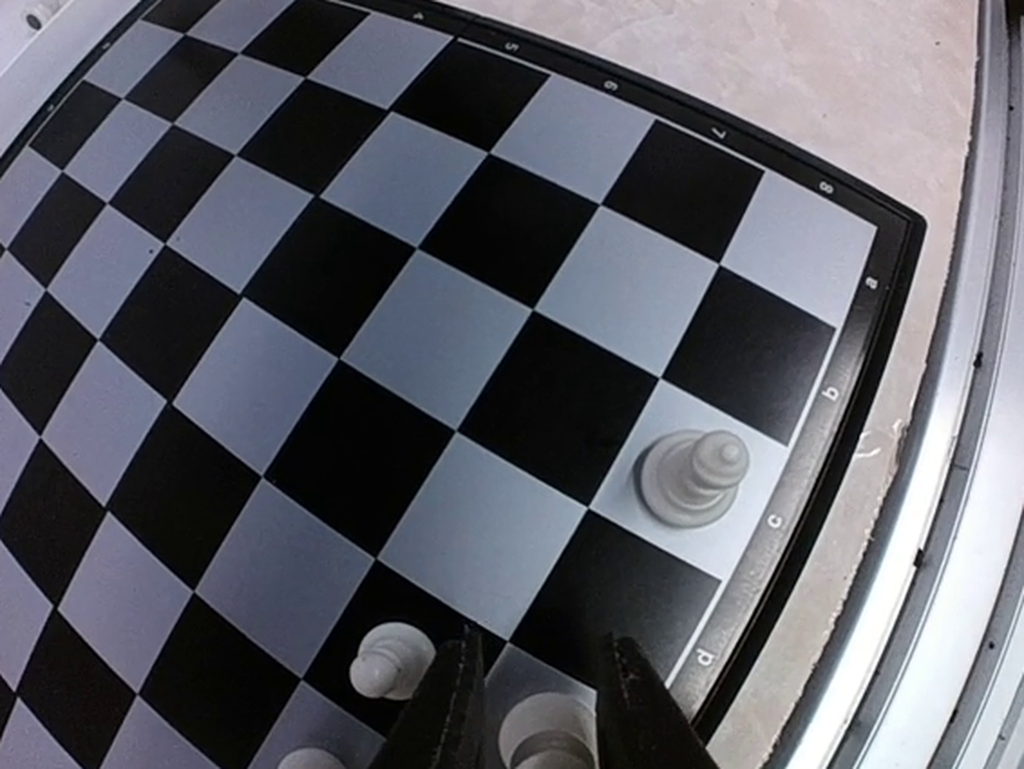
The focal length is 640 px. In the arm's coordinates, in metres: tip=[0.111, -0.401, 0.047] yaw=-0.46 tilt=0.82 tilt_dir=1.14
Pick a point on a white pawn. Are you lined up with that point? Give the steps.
White pawn: at (397, 654)
Going straight down, the gripper lands at: (542, 650)
Gap right in the image ≈ -0.027 m
Gap up in the image ≈ -0.001 m
Image right, in the arm's axes = (cos(yaw), sin(yaw)) = (cos(-0.46), sin(-0.46)) = (0.896, -0.444)
Image up, in the arm's axes = (-sin(yaw), cos(yaw)) = (0.444, 0.896)
Move = gap right × image right + gap up × image up = -0.027 × (0.896, -0.444) + (-0.001) × (0.444, 0.896) = (-0.025, 0.011) m
Goal = tip + move = (0.111, -0.401) + (-0.025, 0.011) = (0.086, -0.390) m
Distance to move = √((-0.025)² + 0.011²) = 0.027 m
Lined up (within 0.02 m)? 0.027 ≥ 0.02, so no
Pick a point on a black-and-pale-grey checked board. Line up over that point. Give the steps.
Black-and-pale-grey checked board: at (344, 284)
Going straight down, the gripper lands at: (542, 650)
Gap right in the image ≈ -0.044 m
Gap up in the image ≈ 0.080 m
Image right, in the arm's axes = (cos(yaw), sin(yaw)) = (cos(-0.46), sin(-0.46)) = (0.896, -0.444)
Image up, in the arm's axes = (-sin(yaw), cos(yaw)) = (0.444, 0.896)
Move = gap right × image right + gap up × image up = -0.044 × (0.896, -0.444) + 0.080 × (0.444, 0.896) = (-0.004, 0.091) m
Goal = tip + move = (0.111, -0.401) + (-0.004, 0.091) = (0.107, -0.310) m
Distance to move = √((-0.004)² + 0.091²) = 0.091 m
Lined up to begin with (within 0.02 m)? 0.091 ≥ 0.02, so no
